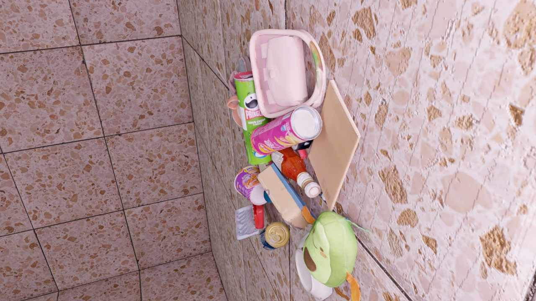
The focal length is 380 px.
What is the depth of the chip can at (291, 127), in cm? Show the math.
Edges: (250, 142), (321, 118)
Real size across the view ≈ 16.1 cm
Size in the image = √((321 - 250)² + (142 - 118)²) = 75 px
Distance = focal length × real size / size in the image = 380 × 16.1 / 75 = 81.6 cm
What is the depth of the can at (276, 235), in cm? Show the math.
Edges: (259, 235), (289, 235)
Real size across the view ≈ 9.4 cm
Size in the image = 289 - 259 = 30 px
Distance = focal length × real size / size in the image = 380 × 9.4 / 30 = 119.1 cm
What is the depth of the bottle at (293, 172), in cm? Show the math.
Edges: (278, 151), (316, 196)
Real size across the view ≈ 14.1 cm
Size in the image = √((316 - 278)² + (196 - 151)²) = 59 px
Distance = focal length × real size / size in the image = 380 × 14.1 / 59 = 90.8 cm
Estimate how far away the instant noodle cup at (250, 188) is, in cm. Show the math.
Edges: (248, 166), (257, 205)
Real size across the view ≈ 13.1 cm
Size in the image = √((257 - 248)² + (205 - 166)²) = 40 px
Distance = focal length × real size / size in the image = 380 × 13.1 / 40 = 124.5 cm
